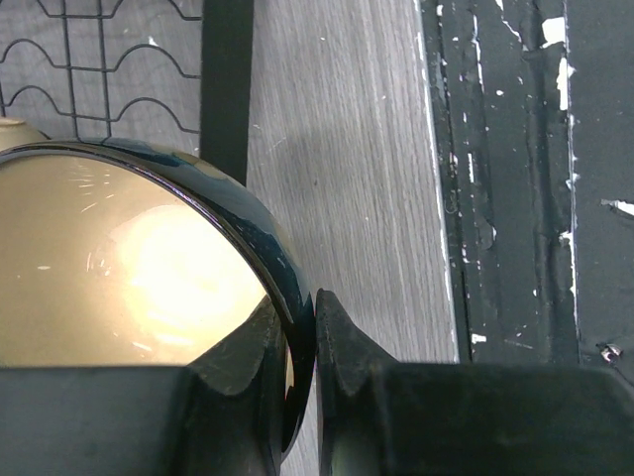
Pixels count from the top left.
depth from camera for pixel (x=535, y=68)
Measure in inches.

8.8 in, roughly.

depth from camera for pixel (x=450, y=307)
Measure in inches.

10.9 in, roughly.

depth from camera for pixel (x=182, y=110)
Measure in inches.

11.7 in, roughly.

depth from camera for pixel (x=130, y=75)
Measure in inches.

12.1 in, roughly.

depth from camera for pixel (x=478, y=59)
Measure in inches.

9.1 in, roughly.

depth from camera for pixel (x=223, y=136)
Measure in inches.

9.8 in, roughly.

